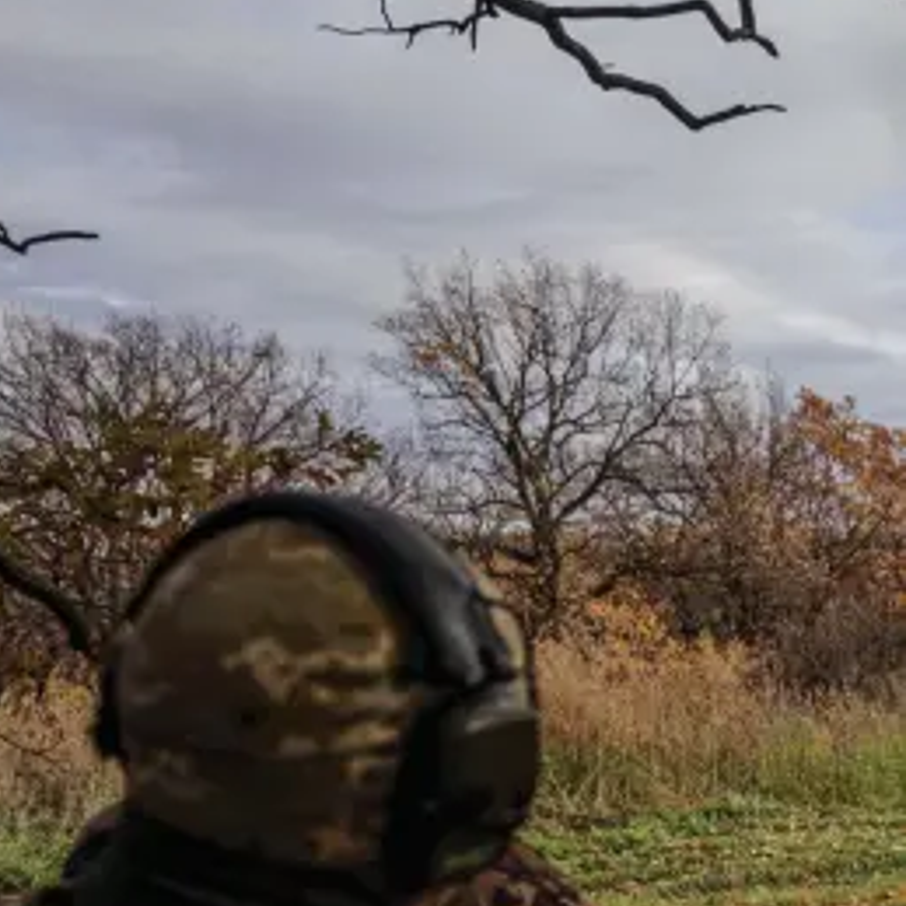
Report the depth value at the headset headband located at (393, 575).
Approximately 5.2 feet.
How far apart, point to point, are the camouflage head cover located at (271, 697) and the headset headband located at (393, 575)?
They're about 0.3 feet apart.
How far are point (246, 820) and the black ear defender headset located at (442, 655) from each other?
My estimate is 0.4 feet.
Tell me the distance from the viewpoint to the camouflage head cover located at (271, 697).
Maybe 5.2 feet.
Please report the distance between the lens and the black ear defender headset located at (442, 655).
The depth is 5.3 feet.
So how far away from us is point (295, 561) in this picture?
Its depth is about 5.2 feet.
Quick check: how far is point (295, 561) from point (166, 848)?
Looks like 0.5 feet.
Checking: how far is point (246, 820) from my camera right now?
Around 5.2 feet.
